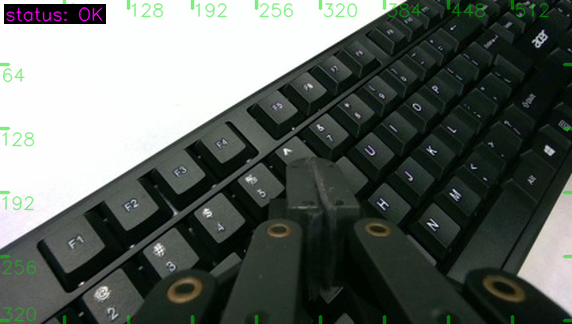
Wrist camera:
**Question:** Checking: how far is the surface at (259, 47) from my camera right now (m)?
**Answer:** 0.172

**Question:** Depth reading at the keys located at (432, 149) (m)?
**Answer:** 0.129

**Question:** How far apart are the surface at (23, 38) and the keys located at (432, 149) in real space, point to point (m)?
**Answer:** 0.209

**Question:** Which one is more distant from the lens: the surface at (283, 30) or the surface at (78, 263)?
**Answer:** surface at (283, 30)

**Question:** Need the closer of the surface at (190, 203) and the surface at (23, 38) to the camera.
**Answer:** surface at (190, 203)

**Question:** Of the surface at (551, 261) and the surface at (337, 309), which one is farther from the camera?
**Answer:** surface at (551, 261)

